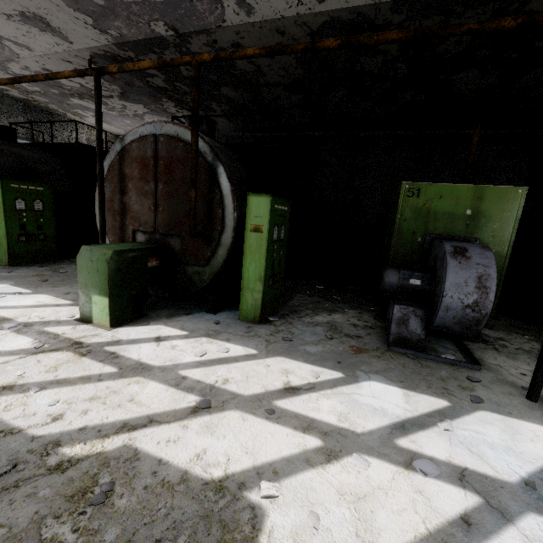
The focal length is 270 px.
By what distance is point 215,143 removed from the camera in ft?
17.7

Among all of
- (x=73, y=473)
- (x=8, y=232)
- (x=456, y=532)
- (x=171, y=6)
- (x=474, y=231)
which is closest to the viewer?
(x=456, y=532)

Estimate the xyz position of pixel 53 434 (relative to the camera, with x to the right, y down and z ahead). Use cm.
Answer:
(-196, 147, 244)

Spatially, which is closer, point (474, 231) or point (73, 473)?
point (73, 473)

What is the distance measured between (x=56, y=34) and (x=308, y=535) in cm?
1300

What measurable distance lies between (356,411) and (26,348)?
4453 mm

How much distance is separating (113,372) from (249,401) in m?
1.79

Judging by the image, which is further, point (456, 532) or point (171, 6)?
point (171, 6)

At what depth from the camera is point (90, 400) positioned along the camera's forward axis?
114 inches

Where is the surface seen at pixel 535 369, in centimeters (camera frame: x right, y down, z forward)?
(347, 129, 357)

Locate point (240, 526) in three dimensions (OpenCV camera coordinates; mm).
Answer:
(-212, 1747, 1860)

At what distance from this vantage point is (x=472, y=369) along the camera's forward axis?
4312 millimetres

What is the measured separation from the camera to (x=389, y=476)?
91.9 inches

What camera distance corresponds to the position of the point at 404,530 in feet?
6.32

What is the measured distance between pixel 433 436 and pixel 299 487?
5.31ft

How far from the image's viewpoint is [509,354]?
5.00m

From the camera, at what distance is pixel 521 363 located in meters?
4.68

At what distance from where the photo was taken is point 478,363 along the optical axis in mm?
4398

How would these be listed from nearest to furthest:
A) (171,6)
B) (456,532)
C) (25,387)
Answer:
(456,532), (25,387), (171,6)

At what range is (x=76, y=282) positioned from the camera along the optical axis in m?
6.87

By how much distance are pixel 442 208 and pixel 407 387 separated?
3.53 meters

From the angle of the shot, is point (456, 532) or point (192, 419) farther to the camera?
point (192, 419)

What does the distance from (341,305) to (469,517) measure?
16.5 feet
